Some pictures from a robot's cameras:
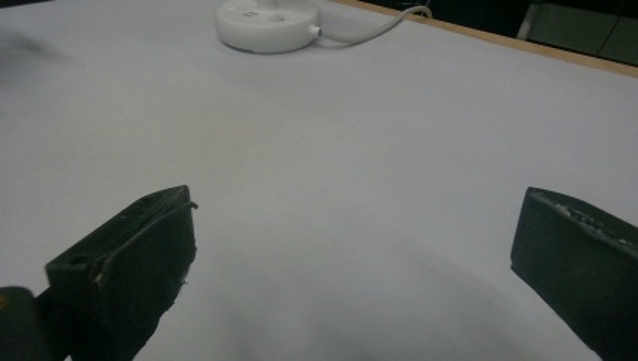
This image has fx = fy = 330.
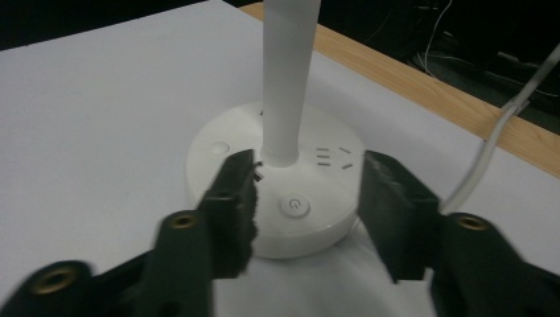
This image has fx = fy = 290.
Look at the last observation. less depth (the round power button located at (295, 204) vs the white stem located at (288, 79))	the white stem
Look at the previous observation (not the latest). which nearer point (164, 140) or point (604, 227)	point (604, 227)
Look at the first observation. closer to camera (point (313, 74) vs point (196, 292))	point (196, 292)
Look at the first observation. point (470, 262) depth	16.4 centimeters
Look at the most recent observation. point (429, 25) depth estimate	150.8 centimeters
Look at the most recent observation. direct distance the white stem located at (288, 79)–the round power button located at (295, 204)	6.5 centimeters
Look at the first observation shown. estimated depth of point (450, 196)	19.8 centimeters
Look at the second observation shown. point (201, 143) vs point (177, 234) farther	point (201, 143)
